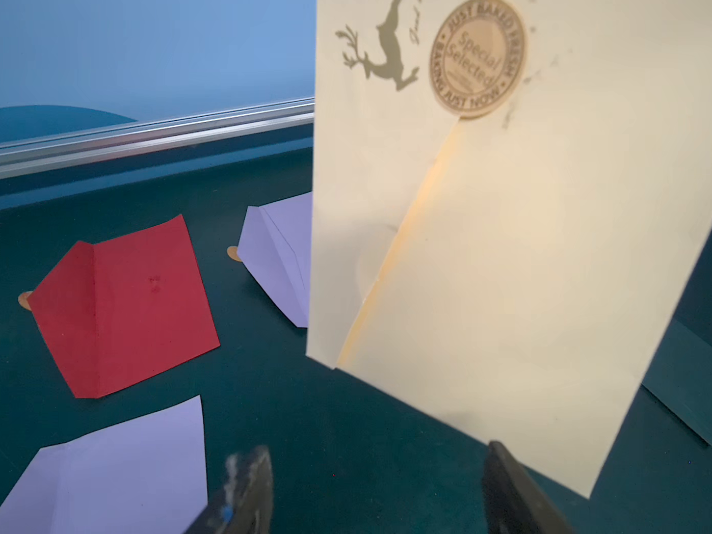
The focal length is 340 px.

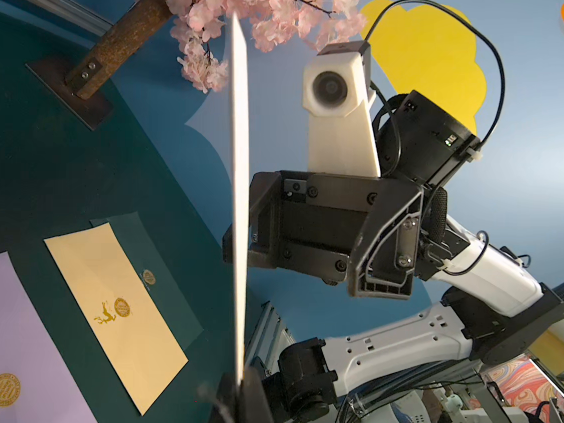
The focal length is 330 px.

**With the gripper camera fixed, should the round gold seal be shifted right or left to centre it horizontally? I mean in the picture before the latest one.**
left

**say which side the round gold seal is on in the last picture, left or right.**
left

